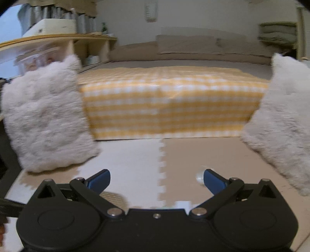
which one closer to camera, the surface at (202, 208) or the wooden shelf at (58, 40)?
the surface at (202, 208)
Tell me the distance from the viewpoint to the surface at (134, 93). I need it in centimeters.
approximately 44 centimeters
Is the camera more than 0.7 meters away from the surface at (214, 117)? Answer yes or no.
no
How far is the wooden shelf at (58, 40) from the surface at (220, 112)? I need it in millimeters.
approximately 976 millimeters
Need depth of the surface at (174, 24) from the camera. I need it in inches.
approximately 56 inches
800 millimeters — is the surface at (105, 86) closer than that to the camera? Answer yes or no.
yes
